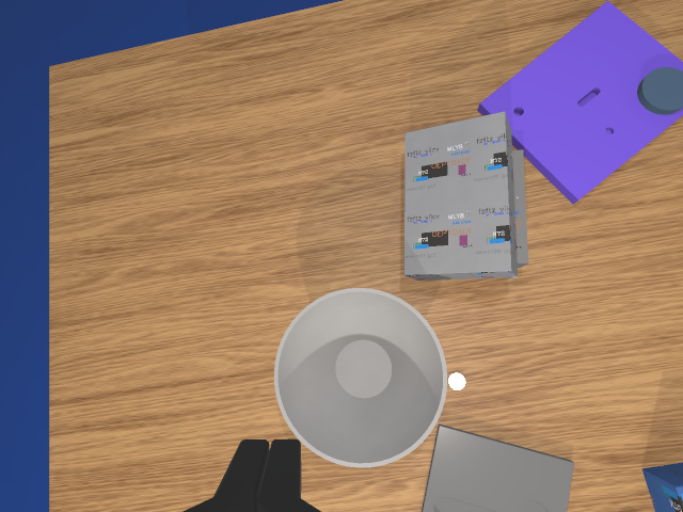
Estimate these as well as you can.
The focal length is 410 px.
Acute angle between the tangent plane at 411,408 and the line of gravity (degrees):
35 degrees
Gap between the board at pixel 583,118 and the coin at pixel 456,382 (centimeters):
22.2 centimetres
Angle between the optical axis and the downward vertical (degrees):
13 degrees
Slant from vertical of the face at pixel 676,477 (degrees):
0 degrees
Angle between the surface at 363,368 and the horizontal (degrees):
0 degrees
